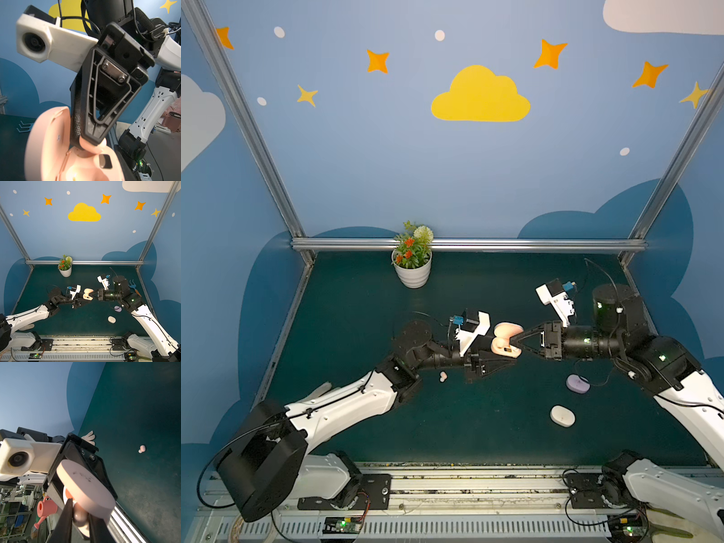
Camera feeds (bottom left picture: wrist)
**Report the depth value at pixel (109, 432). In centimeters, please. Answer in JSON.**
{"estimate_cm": 53.0}

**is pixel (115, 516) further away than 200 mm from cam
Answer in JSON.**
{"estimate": true}

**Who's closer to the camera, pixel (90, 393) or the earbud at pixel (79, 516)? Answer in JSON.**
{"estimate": "earbud at pixel (79, 516)"}

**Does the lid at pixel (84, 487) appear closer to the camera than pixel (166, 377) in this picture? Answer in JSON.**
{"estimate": true}

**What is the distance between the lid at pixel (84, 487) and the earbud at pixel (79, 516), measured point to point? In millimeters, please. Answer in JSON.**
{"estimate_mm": 22}

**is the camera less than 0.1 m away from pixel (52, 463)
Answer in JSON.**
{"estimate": false}

